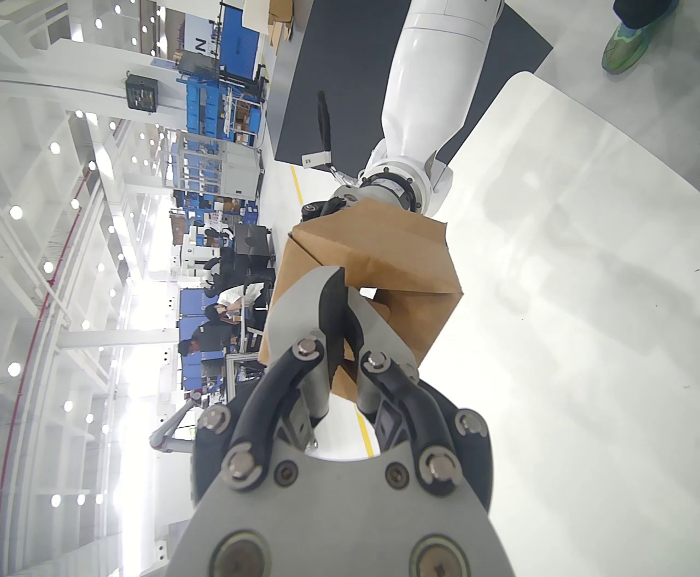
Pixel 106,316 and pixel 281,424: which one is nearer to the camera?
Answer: pixel 281,424
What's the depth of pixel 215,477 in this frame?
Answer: 0.06 meters
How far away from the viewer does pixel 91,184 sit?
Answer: 5.54 meters
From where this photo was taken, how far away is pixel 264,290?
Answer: 3.48 meters
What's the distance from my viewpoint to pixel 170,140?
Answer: 5.69 meters
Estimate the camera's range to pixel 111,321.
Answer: 5.81 meters
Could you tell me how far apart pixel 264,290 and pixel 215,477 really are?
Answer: 3.55 meters
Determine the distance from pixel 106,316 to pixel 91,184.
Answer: 3.01 meters
